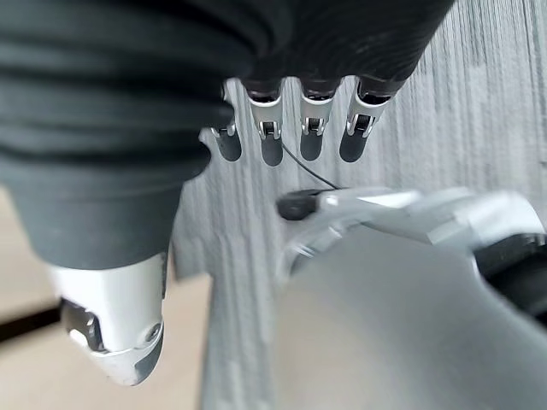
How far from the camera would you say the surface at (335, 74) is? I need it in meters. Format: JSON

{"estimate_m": 0.079}

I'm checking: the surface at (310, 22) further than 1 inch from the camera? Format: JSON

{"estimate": true}

